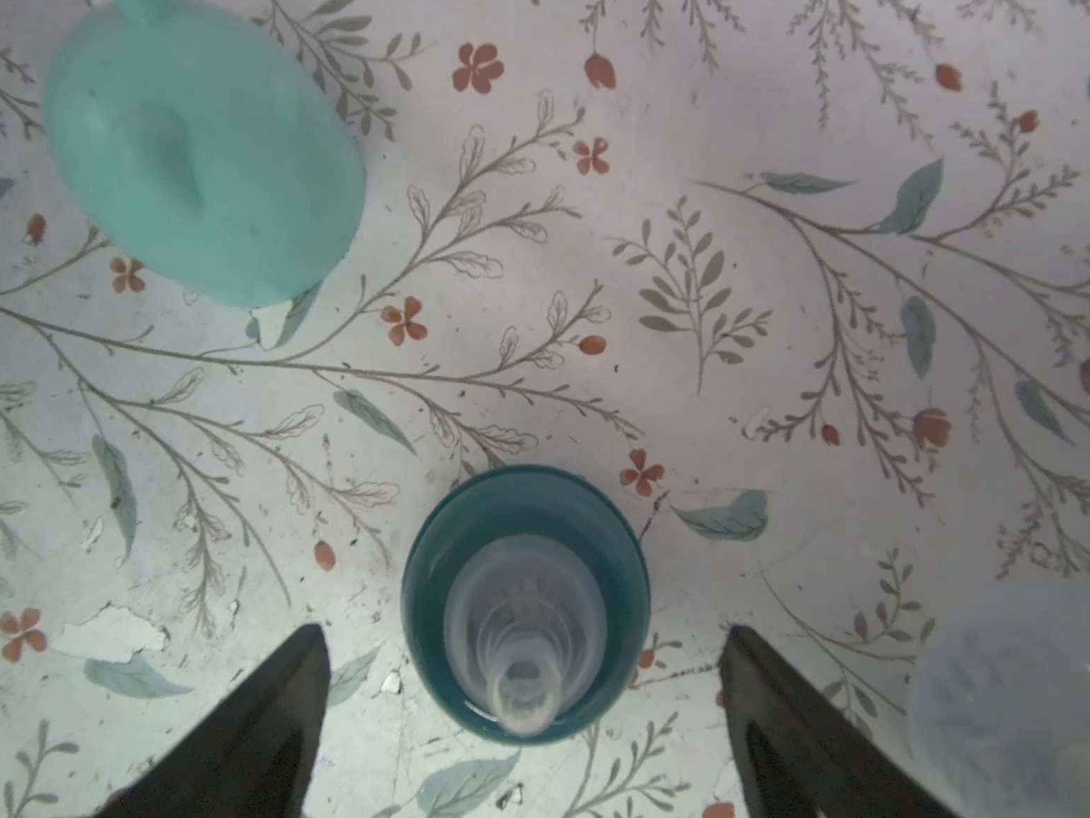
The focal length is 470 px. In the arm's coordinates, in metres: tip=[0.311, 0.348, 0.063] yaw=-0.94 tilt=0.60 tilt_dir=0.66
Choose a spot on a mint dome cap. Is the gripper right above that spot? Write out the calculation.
Mint dome cap: pixel (201, 158)
Going straight down, the gripper lands at: (530, 594)
Gap right in the image ≈ -0.072 m
Gap up in the image ≈ 0.097 m
Image right, in the arm's axes = (cos(yaw), sin(yaw)) = (cos(-0.94), sin(-0.94)) = (0.590, -0.808)
Image up, in the arm's axes = (-sin(yaw), cos(yaw)) = (0.808, 0.590)
Move = gap right × image right + gap up × image up = -0.072 × (0.590, -0.808) + 0.097 × (0.808, 0.590) = (0.036, 0.115) m
New position = tip + move = (0.311, 0.348) + (0.036, 0.115) = (0.347, 0.463) m
Distance to move = √(0.036² + 0.115²) = 0.121 m
Lined up (within 0.02 m)? 0.121 ≥ 0.02, so no
